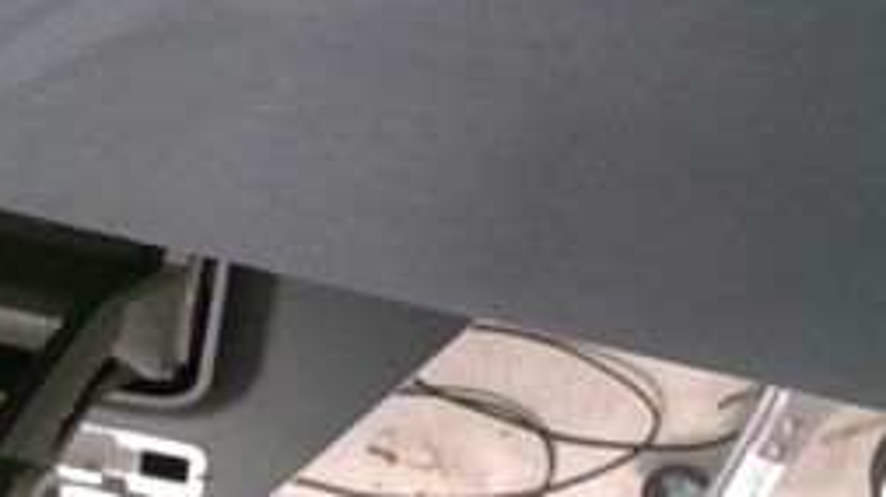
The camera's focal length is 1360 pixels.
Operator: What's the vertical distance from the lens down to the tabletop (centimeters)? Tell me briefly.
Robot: The camera is at 19.8 cm.
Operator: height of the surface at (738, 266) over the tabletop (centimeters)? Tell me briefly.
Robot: Its height is 0.0 cm.
